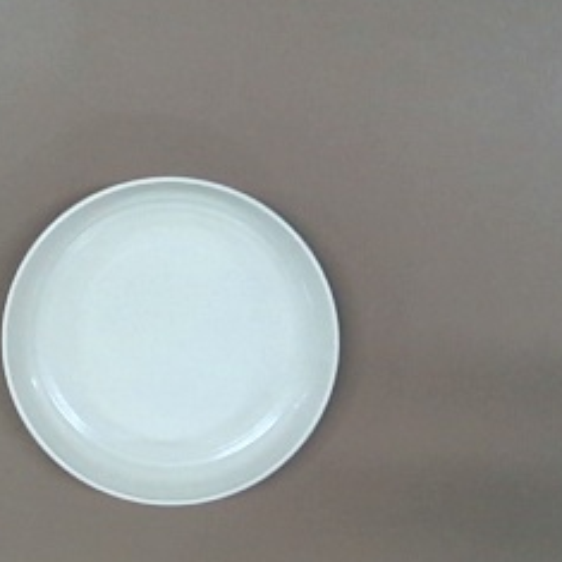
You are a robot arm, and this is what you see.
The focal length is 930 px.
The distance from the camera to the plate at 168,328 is 0.564 metres.
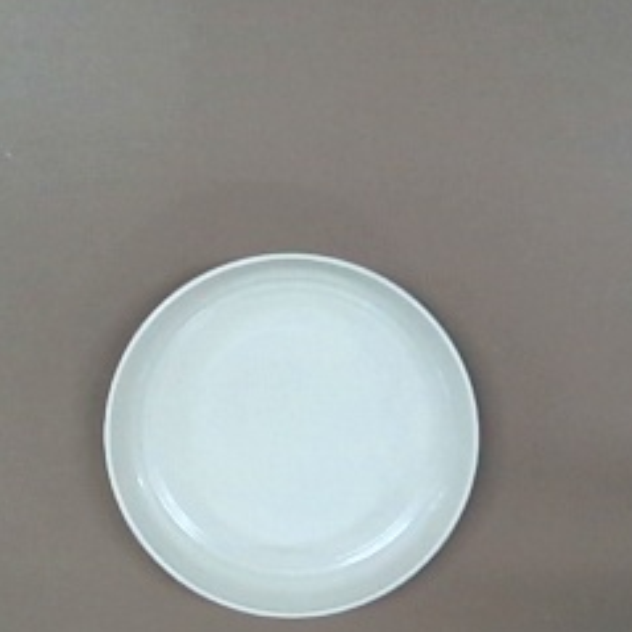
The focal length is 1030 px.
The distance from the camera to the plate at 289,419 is 0.561 metres.
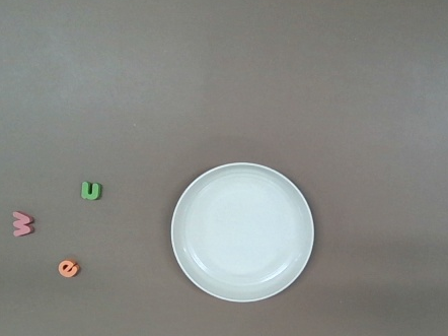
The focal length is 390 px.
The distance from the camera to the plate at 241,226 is 0.564 metres.
